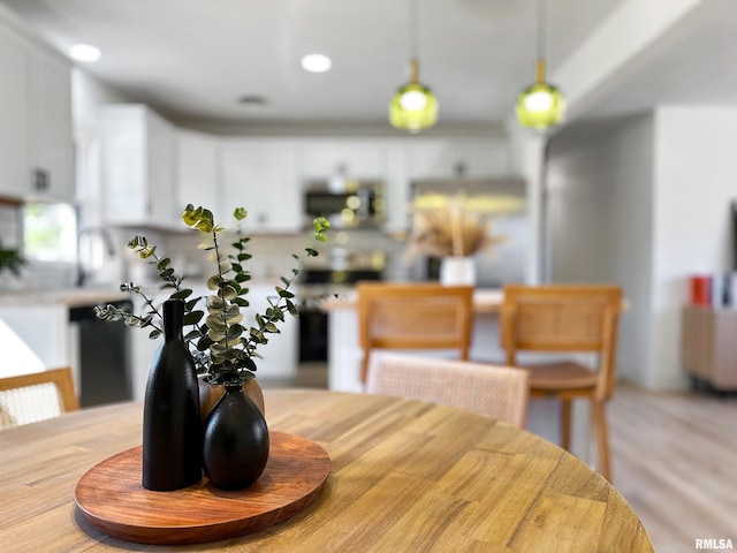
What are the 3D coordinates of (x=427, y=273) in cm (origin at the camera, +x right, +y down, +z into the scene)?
(52, -3, 473)

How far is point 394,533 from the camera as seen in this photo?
24.6 inches

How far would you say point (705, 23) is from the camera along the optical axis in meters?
2.50

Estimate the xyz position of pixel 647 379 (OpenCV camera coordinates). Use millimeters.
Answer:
(2282, 842, 4395)

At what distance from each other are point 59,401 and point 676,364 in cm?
450

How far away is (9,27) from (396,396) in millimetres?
2606

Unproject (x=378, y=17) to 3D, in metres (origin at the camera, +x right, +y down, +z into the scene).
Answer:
(0.06, -1.47, 3.06)

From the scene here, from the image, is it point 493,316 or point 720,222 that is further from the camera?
point 720,222

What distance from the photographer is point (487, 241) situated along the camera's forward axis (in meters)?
2.49

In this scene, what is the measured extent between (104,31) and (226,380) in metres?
3.28

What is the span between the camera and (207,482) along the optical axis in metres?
0.74

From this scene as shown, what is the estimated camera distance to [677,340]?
436 centimetres

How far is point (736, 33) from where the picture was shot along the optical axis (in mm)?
2734

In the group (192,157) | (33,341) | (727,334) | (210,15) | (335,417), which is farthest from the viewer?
(192,157)

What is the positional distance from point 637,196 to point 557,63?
59.9 inches

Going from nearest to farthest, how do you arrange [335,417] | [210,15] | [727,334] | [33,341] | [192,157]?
[335,417], [33,341], [210,15], [727,334], [192,157]

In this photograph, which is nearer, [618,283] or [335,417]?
[335,417]

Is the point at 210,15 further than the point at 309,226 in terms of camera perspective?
No

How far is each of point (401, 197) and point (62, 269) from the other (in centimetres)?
286

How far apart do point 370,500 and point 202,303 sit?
3.01m

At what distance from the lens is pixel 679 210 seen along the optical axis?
14.2 feet

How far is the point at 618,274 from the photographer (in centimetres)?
503

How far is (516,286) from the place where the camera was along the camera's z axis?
6.40ft
